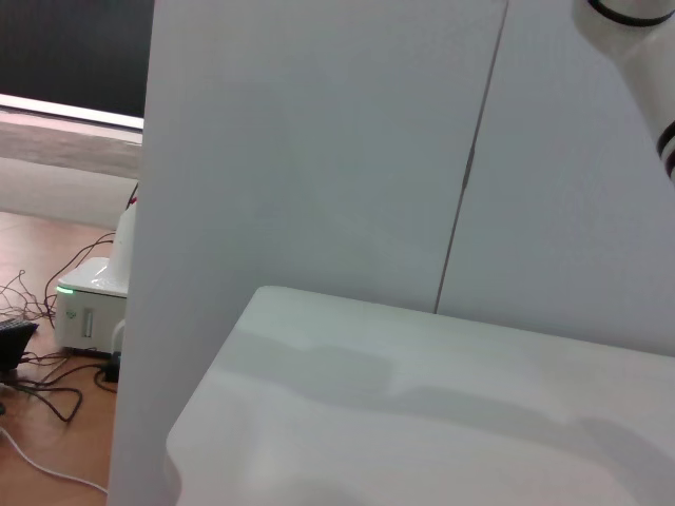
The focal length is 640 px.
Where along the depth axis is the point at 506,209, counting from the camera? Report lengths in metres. Somewhere near 0.725 m.
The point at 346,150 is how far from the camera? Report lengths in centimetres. Somewhere near 70.9 cm.
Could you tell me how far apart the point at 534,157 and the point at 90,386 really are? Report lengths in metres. Roughly 1.453 m.
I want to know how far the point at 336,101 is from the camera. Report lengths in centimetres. Approximately 69.5 cm.
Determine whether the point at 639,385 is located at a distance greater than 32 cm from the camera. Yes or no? yes
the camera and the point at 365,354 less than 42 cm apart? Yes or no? no
